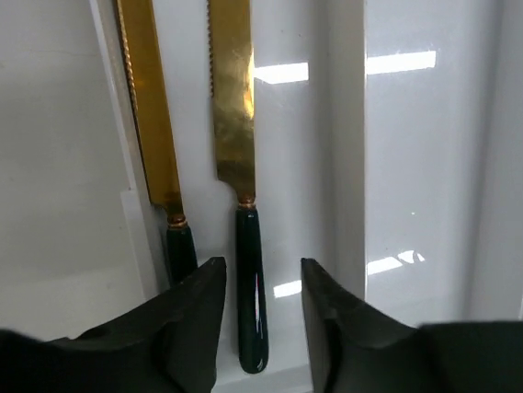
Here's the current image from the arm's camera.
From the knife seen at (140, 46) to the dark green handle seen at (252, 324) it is 12.2cm.
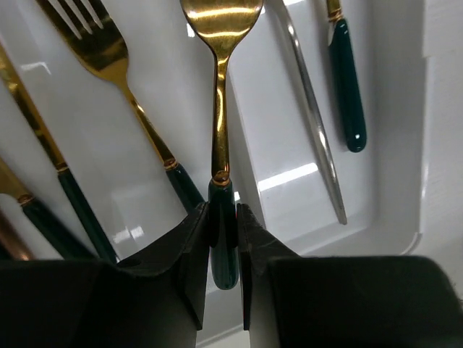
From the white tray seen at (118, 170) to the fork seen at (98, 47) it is 6.3cm.
